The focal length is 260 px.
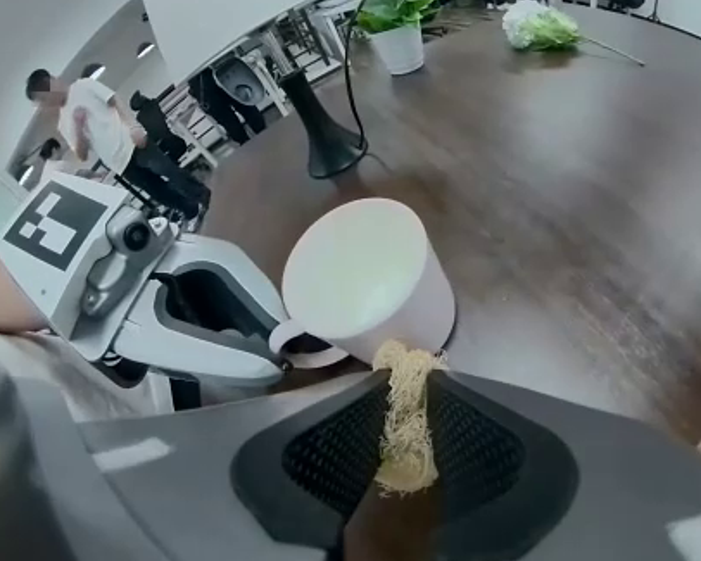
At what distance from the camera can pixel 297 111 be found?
0.303 meters

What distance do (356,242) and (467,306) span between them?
0.346 ft

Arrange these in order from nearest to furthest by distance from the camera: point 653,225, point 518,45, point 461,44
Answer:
point 653,225 → point 518,45 → point 461,44

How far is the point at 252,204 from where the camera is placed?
0.408 m

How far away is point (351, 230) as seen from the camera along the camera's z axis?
5.56 inches

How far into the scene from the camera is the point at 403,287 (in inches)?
4.42

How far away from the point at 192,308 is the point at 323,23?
395.7 centimetres

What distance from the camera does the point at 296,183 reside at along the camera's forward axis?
1.241ft

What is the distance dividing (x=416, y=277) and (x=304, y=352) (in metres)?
0.085

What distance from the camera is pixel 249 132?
225.7 centimetres

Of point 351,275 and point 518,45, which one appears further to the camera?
point 518,45

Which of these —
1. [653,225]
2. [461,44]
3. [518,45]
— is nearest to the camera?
[653,225]

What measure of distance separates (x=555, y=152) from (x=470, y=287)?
18.4cm

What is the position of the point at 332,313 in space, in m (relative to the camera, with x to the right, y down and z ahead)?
(-0.009, 0.015, 0.125)

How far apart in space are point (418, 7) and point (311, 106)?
0.994 feet

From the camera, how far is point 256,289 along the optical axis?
16.8cm

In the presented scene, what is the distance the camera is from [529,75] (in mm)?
273

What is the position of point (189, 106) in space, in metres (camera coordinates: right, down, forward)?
(-1.734, -1.663, 2.206)

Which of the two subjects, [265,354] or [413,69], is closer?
[265,354]

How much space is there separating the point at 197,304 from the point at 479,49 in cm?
65.0

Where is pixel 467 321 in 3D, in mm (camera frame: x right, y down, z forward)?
(84, 32, 179)

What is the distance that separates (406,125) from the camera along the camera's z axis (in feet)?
1.090

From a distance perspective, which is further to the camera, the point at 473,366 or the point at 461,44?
the point at 461,44
